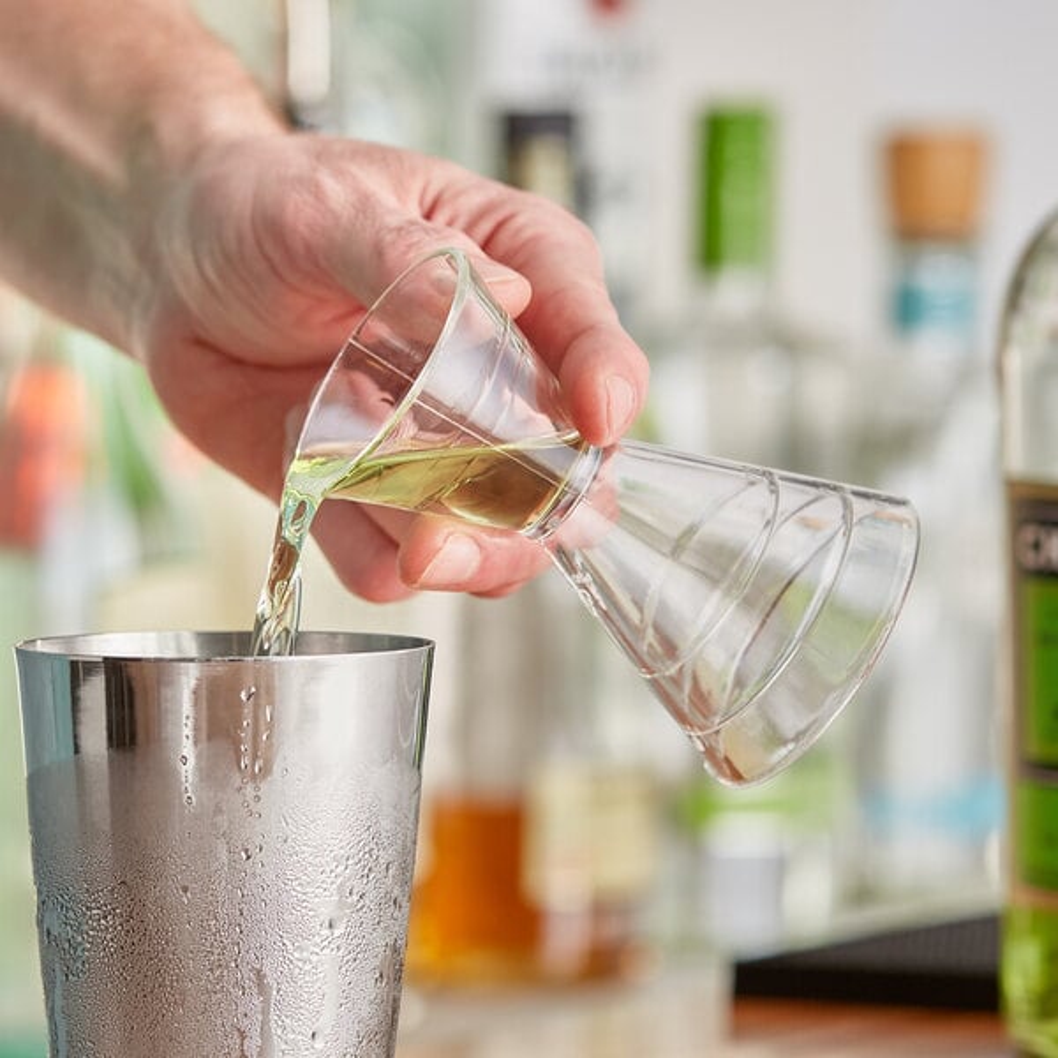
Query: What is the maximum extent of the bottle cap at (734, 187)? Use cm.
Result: 5.2 cm, roughly.
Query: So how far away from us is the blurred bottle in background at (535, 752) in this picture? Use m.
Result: The depth is 1.088 m.
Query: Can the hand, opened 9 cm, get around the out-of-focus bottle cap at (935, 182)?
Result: Yep.
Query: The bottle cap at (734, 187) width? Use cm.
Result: roughly 2.4 cm
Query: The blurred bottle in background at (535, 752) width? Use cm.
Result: Looks like 6.7 cm.
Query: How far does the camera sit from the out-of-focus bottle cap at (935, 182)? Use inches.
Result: Roughly 45.9 in.
